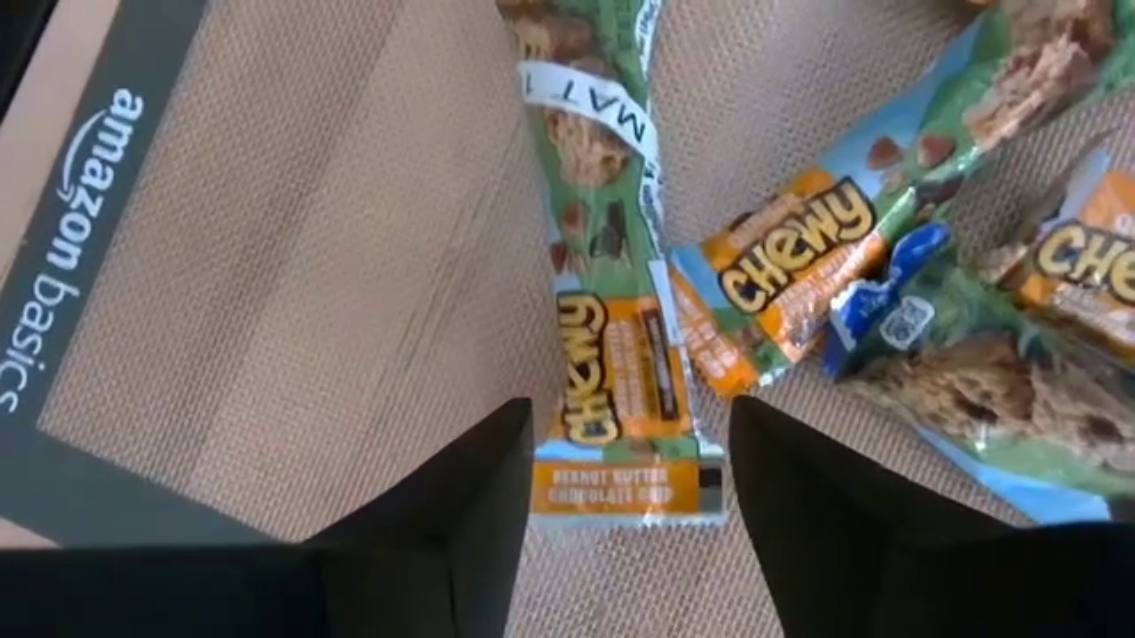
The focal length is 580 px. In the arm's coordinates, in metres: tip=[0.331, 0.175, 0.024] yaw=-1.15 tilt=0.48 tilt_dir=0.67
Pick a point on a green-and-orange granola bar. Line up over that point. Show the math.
Green-and-orange granola bar: pixel (610, 383)
Where the gripper would land: (634, 416)
Gap right in the picture ~ -0.005 m
Gap up in the picture ~ 0.007 m
Picture right, in the arm's axes = (cos(yaw), sin(yaw)) = (cos(-1.15), sin(-1.15)) = (0.408, -0.913)
Picture up, in the arm's axes = (-sin(yaw), cos(yaw)) = (0.913, 0.408)
Move = gap right * picture right + gap up * picture up = -0.005 * (0.408, -0.913) + 0.007 * (0.913, 0.408) = (0.004, 0.007) m
New position = tip + move = (0.331, 0.175) + (0.004, 0.007) = (0.335, 0.182) m
Distance to move = sqrt(0.004**2 + 0.007**2) = 0.008 m
Already lined up (within 0.02 m)? 0.008 < 0.02, so yes
